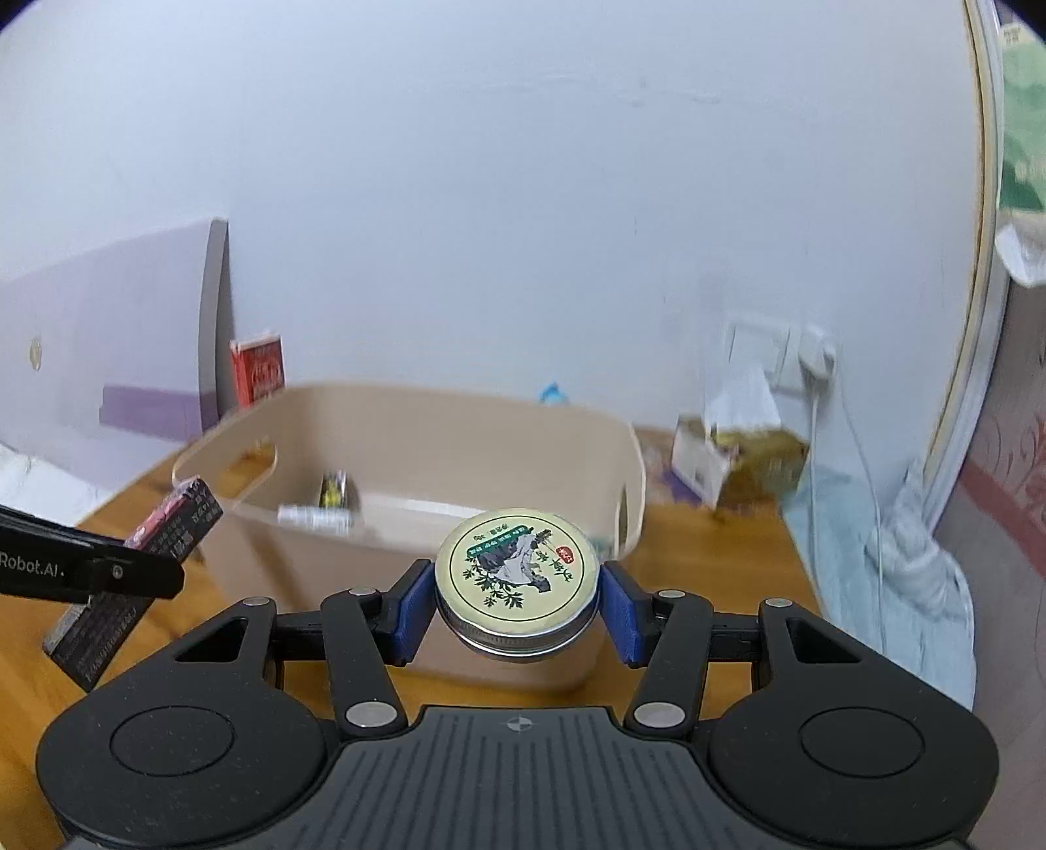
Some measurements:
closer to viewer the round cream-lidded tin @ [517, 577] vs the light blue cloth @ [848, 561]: The round cream-lidded tin
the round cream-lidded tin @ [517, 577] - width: 4.4 centimetres
